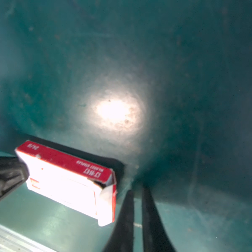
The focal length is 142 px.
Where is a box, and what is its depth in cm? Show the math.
Pixel: (64, 181)
Edge pixels: (15, 150), (115, 202)
Apparent span = sqrt((115 - 15)**2 + (202 - 150)**2) = 113 px
Real span ~ 7.5 cm
Distance = focal length * real span / apparent span = 142 * 7.5 / 113 = 9.4 cm
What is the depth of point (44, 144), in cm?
10.3
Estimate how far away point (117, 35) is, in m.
0.060
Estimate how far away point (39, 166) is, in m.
0.093
